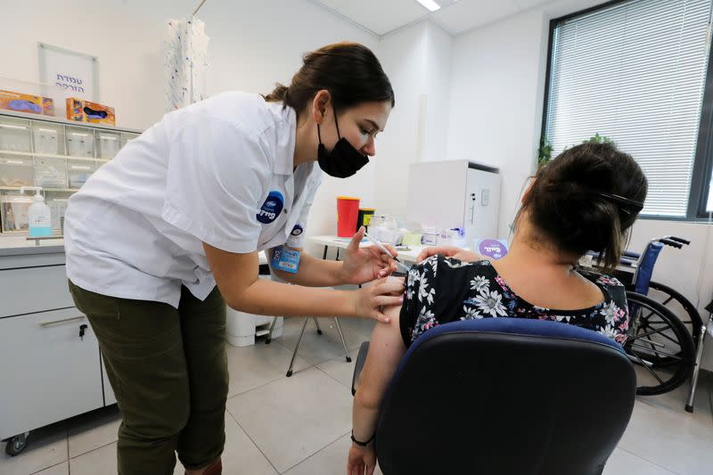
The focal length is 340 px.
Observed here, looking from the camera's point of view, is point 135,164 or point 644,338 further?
point 644,338

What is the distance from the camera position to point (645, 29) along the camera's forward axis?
2.51m

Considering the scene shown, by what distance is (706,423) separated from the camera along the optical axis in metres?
1.68

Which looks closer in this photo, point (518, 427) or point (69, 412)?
point (518, 427)

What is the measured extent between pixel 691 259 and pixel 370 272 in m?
2.44

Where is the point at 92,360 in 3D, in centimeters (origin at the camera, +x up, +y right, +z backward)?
(-53, -114, -144)

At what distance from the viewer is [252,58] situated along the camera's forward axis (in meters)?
2.62

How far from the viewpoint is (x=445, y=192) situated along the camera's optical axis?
271 centimetres

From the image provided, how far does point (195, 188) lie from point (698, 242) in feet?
9.58

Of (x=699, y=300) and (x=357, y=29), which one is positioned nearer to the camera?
(x=699, y=300)

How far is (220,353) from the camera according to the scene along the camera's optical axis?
3.24 feet

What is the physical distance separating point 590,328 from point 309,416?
1400 mm

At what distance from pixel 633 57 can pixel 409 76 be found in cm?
174

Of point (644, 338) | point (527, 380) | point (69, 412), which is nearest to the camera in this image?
point (527, 380)

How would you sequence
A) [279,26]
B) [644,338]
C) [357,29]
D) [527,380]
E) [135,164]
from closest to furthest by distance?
[527,380]
[135,164]
[644,338]
[279,26]
[357,29]

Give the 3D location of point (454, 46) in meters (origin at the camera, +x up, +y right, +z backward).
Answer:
(1.89, 0.98, -3.32)

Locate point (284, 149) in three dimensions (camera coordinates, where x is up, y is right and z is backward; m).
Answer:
(0.20, -0.16, -0.76)

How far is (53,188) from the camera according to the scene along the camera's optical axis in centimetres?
170

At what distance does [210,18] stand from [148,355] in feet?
8.17

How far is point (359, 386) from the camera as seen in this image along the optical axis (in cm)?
73

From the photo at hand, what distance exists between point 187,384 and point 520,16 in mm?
3543

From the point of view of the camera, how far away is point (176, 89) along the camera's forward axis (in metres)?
2.05

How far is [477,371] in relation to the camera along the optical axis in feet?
1.52
